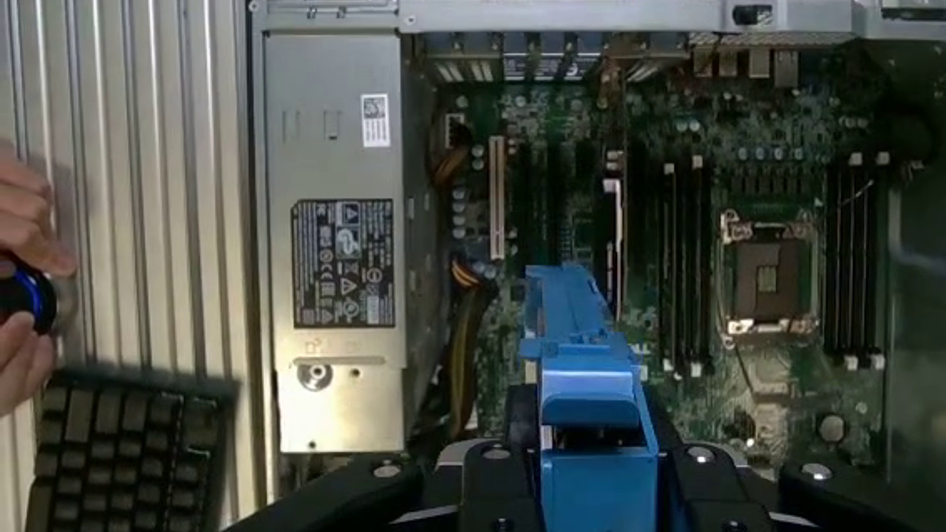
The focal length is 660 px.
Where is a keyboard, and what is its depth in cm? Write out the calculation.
Location: (117, 481)
Edge pixels: (35, 478), (214, 500)
Span in pixels = √((214 - 35)² + (500 - 478)²) = 180 px
Real span ≈ 12.6 cm
Distance = focal length × real span / span in pixels = 660 × 12.6 / 180 = 46.2 cm
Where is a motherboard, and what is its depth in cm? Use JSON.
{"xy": [703, 215], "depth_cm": 47.5}
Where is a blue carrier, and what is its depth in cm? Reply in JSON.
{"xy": [584, 399], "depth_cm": 11.9}
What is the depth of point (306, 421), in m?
0.33
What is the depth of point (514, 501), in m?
0.09
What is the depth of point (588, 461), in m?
0.11
